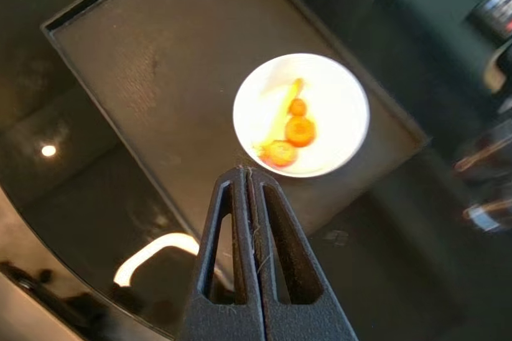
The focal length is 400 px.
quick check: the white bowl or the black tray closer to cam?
white bowl
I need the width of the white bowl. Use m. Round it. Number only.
0.13
